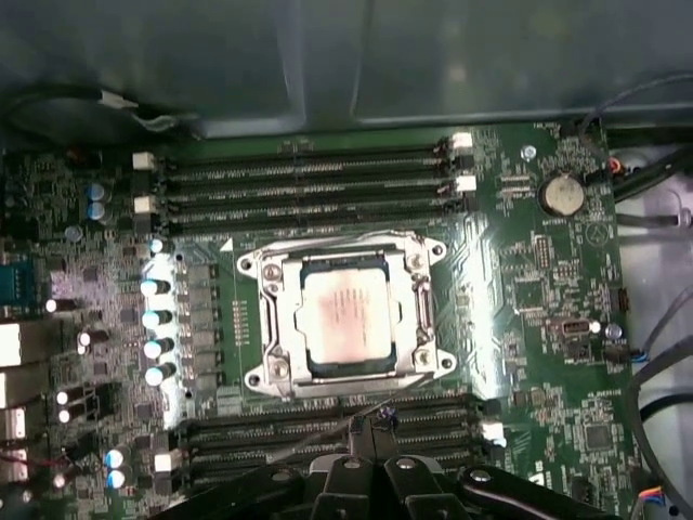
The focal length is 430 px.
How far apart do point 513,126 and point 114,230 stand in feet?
0.689

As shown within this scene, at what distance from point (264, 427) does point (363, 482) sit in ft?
0.397

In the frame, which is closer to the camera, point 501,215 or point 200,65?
point 200,65

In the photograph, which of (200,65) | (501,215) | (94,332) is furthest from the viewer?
(501,215)

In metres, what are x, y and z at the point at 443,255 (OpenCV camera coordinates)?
(0.050, -0.005, 0.217)

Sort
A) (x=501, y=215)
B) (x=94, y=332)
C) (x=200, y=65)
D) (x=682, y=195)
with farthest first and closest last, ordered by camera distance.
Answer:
(x=682, y=195) → (x=501, y=215) → (x=94, y=332) → (x=200, y=65)

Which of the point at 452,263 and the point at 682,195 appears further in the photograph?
the point at 682,195

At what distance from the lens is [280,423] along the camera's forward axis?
20.8 cm

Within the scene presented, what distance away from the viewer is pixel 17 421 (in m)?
0.189

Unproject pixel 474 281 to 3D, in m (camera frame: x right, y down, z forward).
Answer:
(0.066, 0.008, 0.218)

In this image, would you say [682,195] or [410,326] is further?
[682,195]

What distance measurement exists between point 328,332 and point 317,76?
11.2 cm

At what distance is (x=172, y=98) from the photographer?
6.98 inches

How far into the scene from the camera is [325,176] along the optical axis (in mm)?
214

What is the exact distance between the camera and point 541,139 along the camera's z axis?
0.735ft

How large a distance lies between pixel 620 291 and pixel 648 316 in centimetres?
3.7

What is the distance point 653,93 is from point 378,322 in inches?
6.78

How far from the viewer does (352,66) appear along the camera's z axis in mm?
159

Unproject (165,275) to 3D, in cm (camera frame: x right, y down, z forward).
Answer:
(-8.8, 0.5, 21.0)

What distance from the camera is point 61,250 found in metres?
0.209

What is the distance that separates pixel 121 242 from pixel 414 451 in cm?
17.4

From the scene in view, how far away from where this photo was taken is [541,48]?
153 mm

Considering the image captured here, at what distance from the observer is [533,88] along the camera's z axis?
188mm
